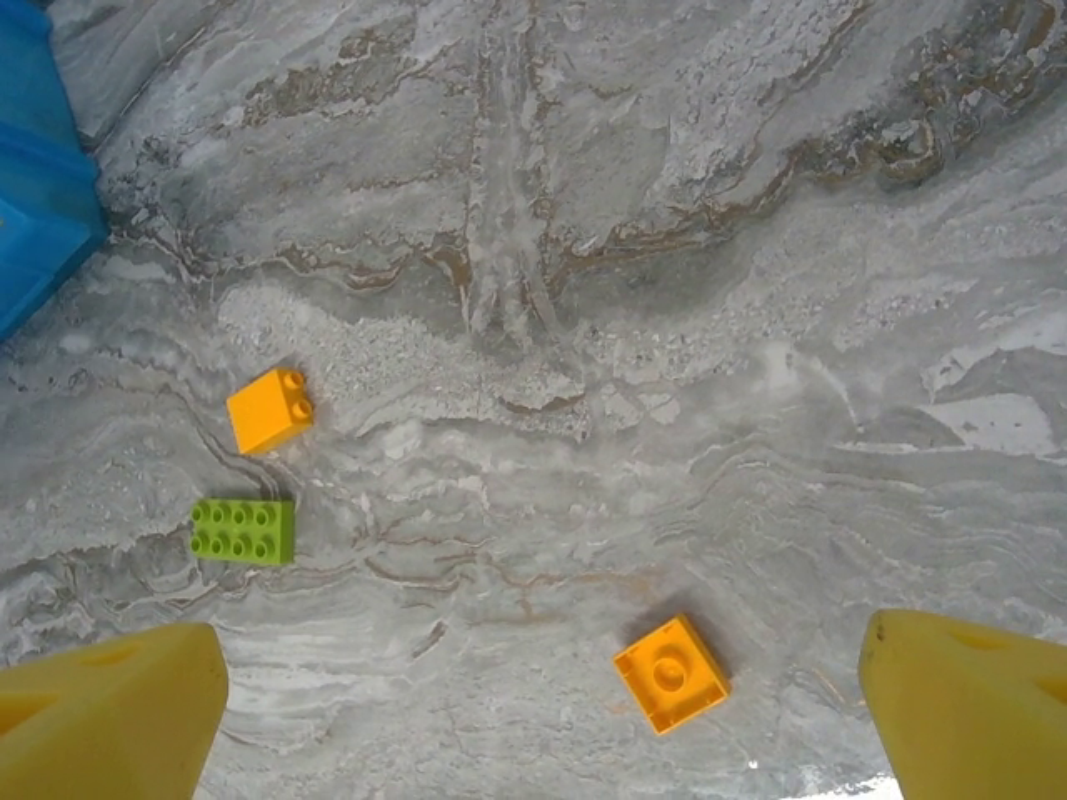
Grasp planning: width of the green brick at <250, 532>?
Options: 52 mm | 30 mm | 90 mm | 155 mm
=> 30 mm
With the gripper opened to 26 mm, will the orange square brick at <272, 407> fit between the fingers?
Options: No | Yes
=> No
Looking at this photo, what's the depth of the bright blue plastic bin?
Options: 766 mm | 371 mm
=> 371 mm
